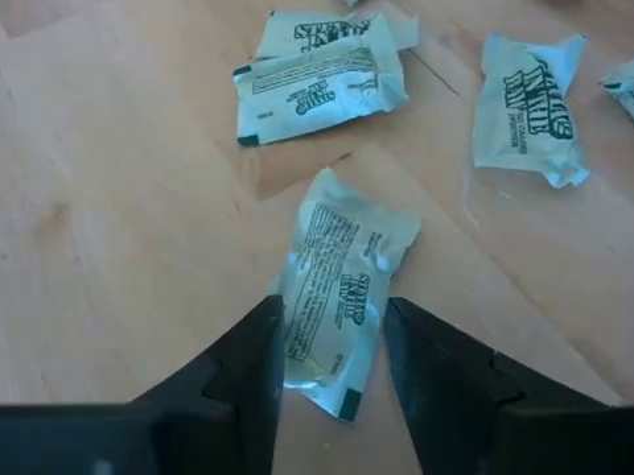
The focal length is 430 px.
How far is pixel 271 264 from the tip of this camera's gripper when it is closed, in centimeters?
2.4

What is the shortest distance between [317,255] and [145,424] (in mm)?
82

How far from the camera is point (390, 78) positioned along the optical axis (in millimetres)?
133

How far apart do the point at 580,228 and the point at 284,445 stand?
0.325 ft

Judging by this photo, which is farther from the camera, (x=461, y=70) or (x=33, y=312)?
(x=461, y=70)

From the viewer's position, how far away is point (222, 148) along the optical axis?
13.7cm

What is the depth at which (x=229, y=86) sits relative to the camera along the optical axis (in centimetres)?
15.0

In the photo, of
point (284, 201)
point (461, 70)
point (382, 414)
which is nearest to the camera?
point (382, 414)

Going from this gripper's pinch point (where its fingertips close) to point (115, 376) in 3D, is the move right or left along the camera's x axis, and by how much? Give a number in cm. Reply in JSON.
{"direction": "left", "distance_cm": 5.6}

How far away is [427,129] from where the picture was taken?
13.9cm

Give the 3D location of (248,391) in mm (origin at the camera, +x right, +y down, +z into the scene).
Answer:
(-10, 23, 62)

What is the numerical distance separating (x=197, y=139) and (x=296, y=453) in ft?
0.322

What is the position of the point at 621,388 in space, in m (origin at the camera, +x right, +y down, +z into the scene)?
(0.072, 0.036, 0.104)

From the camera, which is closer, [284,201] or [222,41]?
[284,201]

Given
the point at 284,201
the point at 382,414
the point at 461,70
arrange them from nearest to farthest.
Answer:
the point at 382,414, the point at 284,201, the point at 461,70

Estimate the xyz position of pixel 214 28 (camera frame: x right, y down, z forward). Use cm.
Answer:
(-4.0, -8.1, 16.3)

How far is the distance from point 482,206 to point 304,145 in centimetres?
5.7

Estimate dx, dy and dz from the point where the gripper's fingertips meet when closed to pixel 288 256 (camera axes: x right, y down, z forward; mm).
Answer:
(-13, -15, 10)

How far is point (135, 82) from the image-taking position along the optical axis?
0.151 m

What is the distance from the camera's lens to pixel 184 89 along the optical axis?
149mm

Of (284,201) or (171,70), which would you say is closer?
(284,201)

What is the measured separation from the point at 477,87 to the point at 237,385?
0.427 feet

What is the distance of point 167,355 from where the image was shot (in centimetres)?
10.8

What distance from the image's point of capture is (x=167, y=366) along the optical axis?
4.19 inches

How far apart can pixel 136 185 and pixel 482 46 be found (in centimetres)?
12.9

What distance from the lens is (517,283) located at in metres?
0.116

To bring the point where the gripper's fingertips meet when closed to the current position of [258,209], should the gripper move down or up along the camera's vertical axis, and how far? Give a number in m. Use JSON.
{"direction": "up", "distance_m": 0.029}
